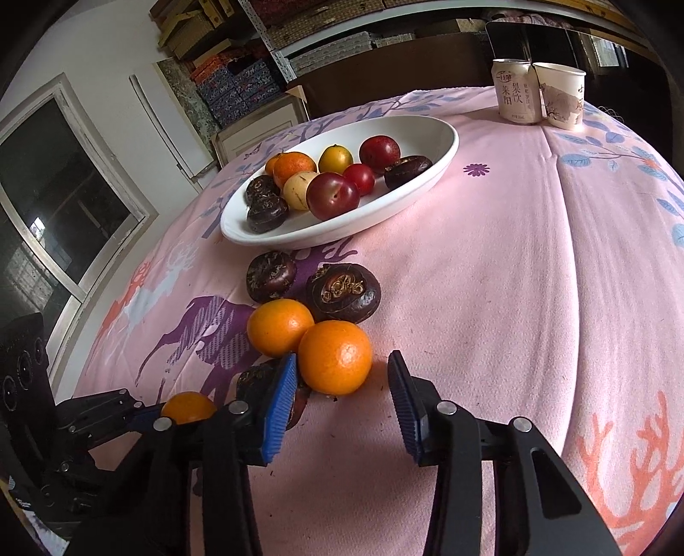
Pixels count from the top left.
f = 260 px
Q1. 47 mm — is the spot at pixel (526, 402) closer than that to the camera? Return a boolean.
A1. false

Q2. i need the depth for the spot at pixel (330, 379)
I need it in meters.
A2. about 0.112 m

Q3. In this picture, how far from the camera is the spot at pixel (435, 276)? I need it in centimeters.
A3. about 15.1 cm

